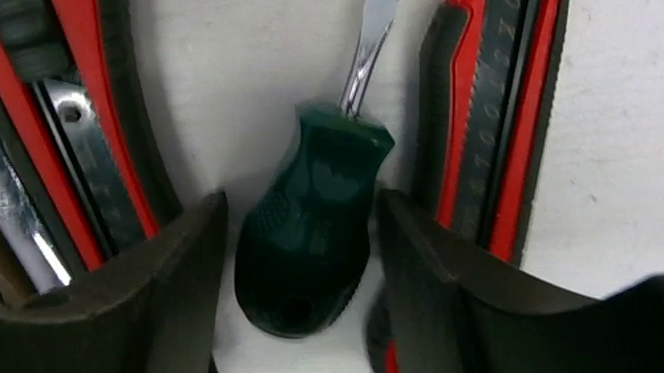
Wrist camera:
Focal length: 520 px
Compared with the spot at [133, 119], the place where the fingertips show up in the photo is lower.
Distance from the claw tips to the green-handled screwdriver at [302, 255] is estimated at 2.0cm.
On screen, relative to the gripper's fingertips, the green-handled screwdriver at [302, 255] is lower.
